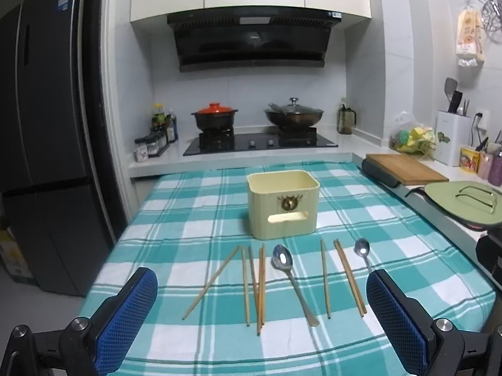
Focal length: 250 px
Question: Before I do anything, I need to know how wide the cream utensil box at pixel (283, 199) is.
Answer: 16 centimeters.

